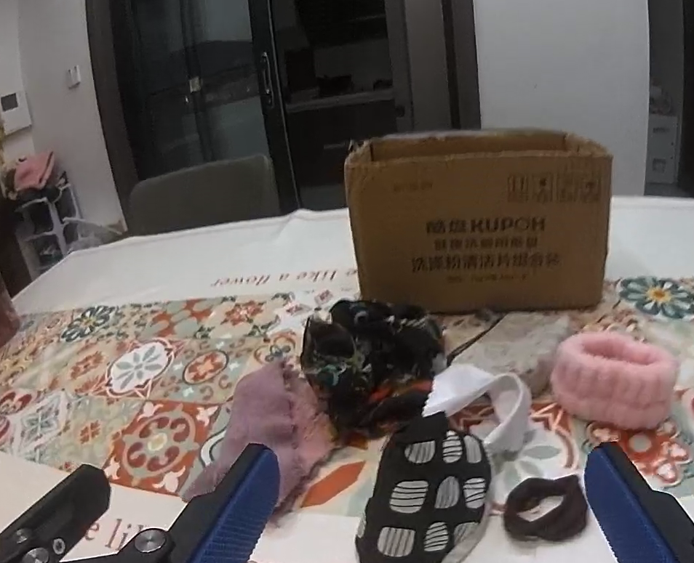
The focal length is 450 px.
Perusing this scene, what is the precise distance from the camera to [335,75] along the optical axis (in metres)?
3.48

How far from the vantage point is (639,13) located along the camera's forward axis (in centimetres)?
104.5

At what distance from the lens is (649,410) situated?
233 millimetres

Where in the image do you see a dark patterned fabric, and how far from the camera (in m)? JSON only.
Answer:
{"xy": [373, 364], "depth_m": 0.339}

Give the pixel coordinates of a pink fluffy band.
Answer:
(613, 380)

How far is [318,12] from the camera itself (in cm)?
323.0

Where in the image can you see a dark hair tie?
(545, 508)

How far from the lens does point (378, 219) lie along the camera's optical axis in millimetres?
386

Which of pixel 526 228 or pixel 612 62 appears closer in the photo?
pixel 526 228

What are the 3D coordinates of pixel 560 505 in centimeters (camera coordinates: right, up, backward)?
(11.0, -11.9, -19.6)

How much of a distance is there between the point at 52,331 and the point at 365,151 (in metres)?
0.53

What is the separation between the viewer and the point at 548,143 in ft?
1.49

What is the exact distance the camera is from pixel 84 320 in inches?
23.21

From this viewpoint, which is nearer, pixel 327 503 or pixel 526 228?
pixel 327 503

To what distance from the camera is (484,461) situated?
0.23 m

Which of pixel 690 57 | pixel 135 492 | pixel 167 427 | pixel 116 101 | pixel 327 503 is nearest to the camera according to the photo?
pixel 327 503

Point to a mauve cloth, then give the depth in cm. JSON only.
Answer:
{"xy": [270, 420], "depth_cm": 29.7}

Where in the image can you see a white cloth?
(484,397)

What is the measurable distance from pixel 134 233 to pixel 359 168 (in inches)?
29.08

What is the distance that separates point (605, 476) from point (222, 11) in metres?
1.89

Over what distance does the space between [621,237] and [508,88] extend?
38.84 inches

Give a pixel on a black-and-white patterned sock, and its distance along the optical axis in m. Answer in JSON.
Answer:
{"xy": [425, 500], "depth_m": 0.188}

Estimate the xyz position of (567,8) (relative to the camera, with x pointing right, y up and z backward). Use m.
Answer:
(0.647, 0.909, -1.122)
